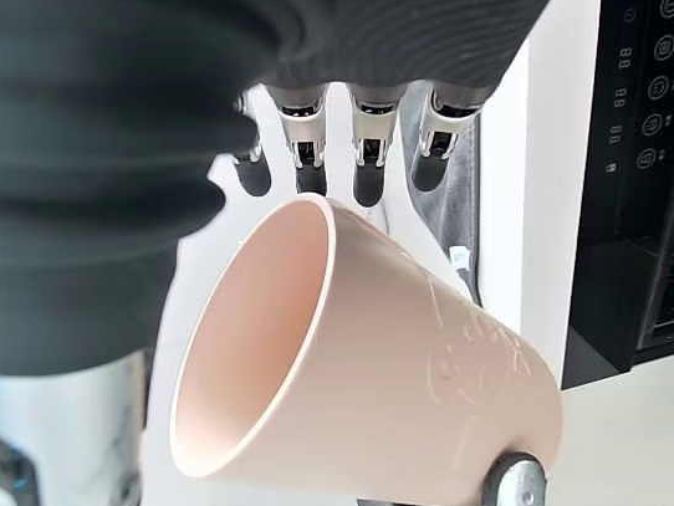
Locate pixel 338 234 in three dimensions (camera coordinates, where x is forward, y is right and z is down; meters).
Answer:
(0.118, 0.001, -0.006)

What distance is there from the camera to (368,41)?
73mm

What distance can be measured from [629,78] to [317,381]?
0.346m

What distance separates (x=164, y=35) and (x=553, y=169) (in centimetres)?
28.0

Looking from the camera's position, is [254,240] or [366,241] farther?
[254,240]

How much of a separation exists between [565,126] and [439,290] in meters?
0.185

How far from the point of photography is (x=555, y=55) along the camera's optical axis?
235mm

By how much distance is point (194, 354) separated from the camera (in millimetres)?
179

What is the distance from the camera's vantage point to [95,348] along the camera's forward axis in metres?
0.062

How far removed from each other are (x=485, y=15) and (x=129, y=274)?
0.239 feet

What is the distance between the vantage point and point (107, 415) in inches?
2.68

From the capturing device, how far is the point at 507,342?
162mm

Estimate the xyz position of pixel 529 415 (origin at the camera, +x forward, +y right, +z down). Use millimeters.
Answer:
(167, 82, 69)

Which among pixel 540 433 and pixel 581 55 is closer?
pixel 540 433

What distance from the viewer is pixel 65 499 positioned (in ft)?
0.222

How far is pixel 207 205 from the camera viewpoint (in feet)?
0.225

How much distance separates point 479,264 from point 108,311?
348 mm

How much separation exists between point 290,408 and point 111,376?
5.4 cm

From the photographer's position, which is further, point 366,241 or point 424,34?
point 366,241

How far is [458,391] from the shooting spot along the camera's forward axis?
0.467ft

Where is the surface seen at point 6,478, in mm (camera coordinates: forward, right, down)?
(63, -53, 36)

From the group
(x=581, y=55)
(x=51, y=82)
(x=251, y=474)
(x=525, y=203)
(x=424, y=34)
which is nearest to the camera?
(x=51, y=82)

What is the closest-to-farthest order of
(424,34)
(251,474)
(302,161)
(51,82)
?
(51,82) → (424,34) → (251,474) → (302,161)
